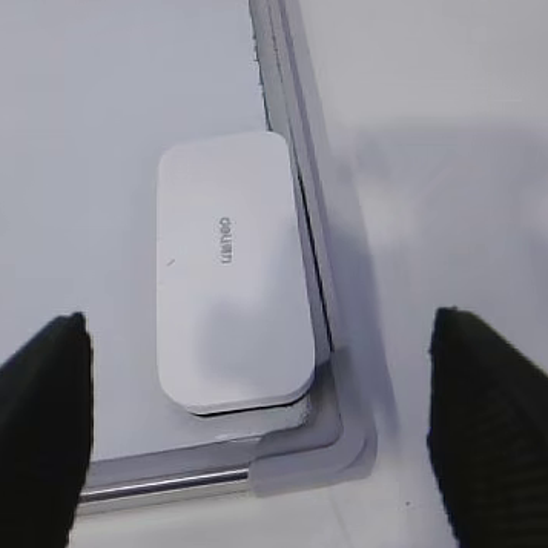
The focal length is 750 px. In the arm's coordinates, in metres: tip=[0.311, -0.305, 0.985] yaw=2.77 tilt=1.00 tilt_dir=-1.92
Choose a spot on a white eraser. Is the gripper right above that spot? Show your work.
White eraser: at (231, 269)
Spot straight below the gripper: (267, 538)
Gap right in the image: about -0.012 m
Gap up in the image: about 0.092 m
Image right, in the arm's axes = (cos(yaw), sin(yaw)) = (cos(2.77), sin(2.77)) = (-0.932, 0.363)
Image up, in the arm's axes = (-sin(yaw), cos(yaw)) = (-0.363, -0.932)
Move = gap right * image right + gap up * image up = -0.012 * (-0.932, 0.363) + 0.092 * (-0.363, -0.932) = (-0.022, -0.090) m
Goal = tip + move = (0.311, -0.305) + (-0.022, -0.090) = (0.289, -0.395) m
Length of the move = sqrt((-0.022)^2 + (-0.090)^2) = 0.093 m
Lined up (within 0.02 m)? 0.093 >= 0.02, so no
